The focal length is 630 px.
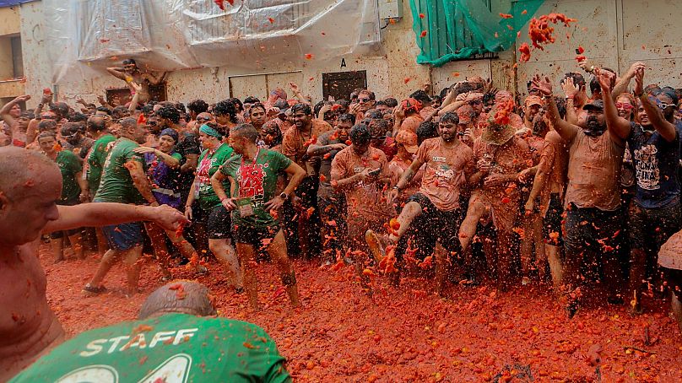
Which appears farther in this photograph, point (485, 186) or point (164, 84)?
point (164, 84)

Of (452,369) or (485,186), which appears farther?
(485,186)

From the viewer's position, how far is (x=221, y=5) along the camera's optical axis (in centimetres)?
1367

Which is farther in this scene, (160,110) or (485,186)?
(160,110)

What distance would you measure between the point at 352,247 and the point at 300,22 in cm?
944

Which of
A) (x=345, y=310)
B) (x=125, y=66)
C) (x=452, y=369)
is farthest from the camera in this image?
(x=125, y=66)

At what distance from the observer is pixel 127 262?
786 cm

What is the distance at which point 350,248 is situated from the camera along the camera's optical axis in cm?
758

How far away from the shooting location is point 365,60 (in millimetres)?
15062

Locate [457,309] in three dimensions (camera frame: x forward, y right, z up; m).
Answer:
(6.65, 1.23, -1.25)

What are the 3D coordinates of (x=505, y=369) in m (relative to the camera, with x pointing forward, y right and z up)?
(5.21, 1.36, -1.47)

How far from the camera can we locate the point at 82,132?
31.9 feet

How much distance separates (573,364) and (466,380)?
36.7 inches

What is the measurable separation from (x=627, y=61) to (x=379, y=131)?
22.4ft

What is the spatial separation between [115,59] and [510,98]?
13.8 metres

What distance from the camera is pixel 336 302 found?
23.6 ft

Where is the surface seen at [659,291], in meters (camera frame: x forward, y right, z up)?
(6.36, 3.22, -1.01)

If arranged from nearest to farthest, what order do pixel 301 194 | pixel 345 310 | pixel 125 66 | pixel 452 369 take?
pixel 452 369 → pixel 345 310 → pixel 301 194 → pixel 125 66

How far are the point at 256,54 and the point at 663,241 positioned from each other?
1263 centimetres

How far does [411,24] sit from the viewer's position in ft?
46.4

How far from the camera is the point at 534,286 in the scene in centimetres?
709

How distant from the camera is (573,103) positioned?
6.91 m

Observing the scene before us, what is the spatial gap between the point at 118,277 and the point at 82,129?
8.15ft
